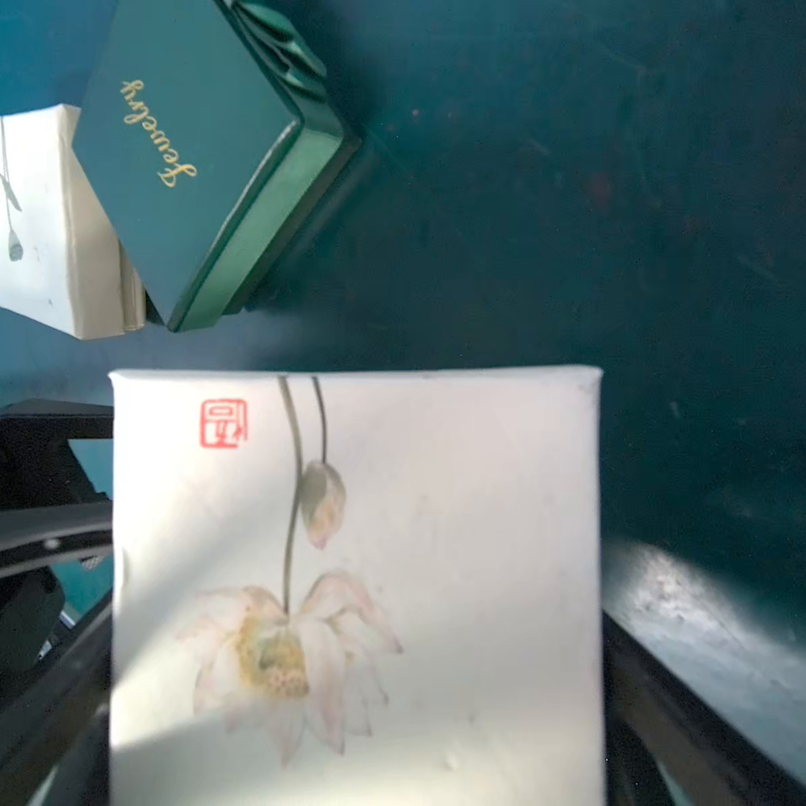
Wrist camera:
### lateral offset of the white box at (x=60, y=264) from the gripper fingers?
left: 125 mm

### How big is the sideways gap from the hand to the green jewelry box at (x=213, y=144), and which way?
left: 43 mm

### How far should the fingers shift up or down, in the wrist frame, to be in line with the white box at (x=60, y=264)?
up: 47 mm

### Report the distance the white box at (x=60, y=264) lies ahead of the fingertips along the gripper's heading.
about 130 mm

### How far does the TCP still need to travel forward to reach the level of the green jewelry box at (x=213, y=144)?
about 83 mm

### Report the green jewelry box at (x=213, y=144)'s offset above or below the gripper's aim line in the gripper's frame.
up: 89 mm

